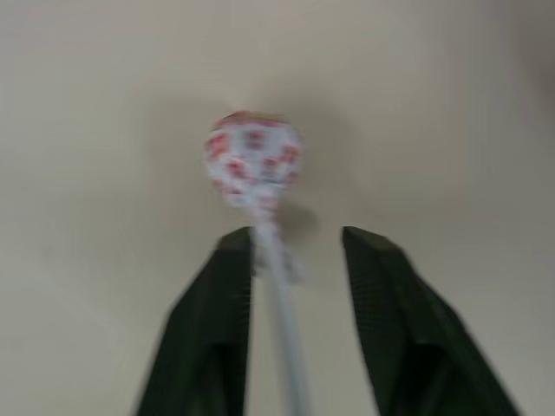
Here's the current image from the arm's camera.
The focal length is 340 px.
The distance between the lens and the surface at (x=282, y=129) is 4.0in.
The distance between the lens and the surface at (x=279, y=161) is 3.9in.
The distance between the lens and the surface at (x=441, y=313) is 2.6in.
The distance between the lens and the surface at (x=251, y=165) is 3.8in.
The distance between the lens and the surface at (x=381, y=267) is 2.9in.
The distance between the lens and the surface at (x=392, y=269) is 2.9in.
